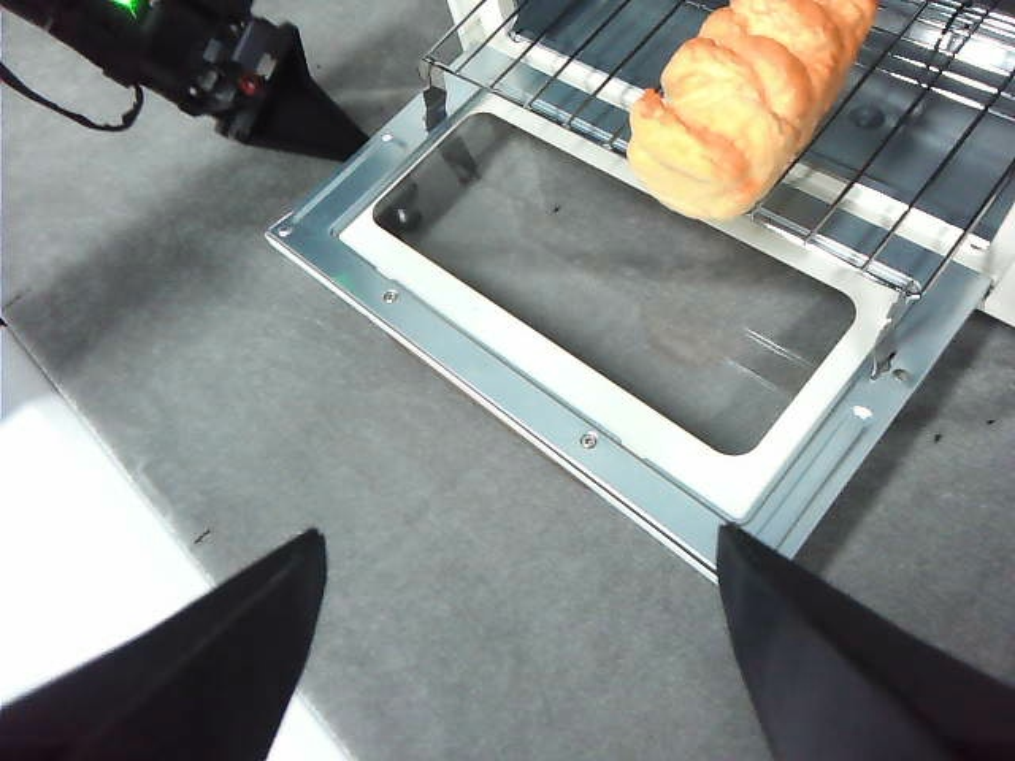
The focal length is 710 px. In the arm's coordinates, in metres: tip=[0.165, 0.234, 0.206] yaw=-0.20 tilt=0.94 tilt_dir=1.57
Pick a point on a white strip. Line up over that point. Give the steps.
White strip: at (95, 555)
Going straight down, the gripper lands at: (636, 694)
Gap right in the image ≈ -0.252 m
Gap up in the image ≈ 0.064 m
Image right, in the arm's axes = (cos(yaw), sin(yaw)) = (cos(-0.20), sin(-0.20)) = (0.980, -0.199)
Image up, in the arm's axes = (-sin(yaw), cos(yaw)) = (0.199, 0.980)
Move = gap right · image right + gap up · image up = -0.252 · (0.980, -0.199) + 0.064 · (0.199, 0.980) = (-0.234, 0.113) m
Target = tip + move = (0.165, 0.234) + (-0.234, 0.113) = (-0.069, 0.347) m
Length of the move = √((-0.234)² + 0.113²) = 0.260 m
Lined up before the move (within 0.02 m)? 0.260 ≥ 0.02, so no
